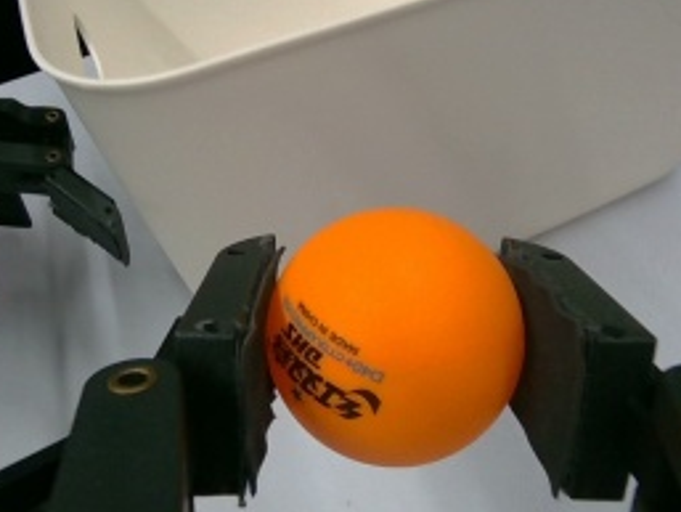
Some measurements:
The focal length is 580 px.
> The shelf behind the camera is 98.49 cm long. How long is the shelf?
The shelf is 98.49 cm long.
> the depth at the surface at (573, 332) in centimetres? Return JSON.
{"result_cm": 7.2}
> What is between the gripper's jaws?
An orange ball
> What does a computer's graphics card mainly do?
Renders images for display
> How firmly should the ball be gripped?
Gently, to avoid denting it
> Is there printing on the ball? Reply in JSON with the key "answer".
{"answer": "yes"}
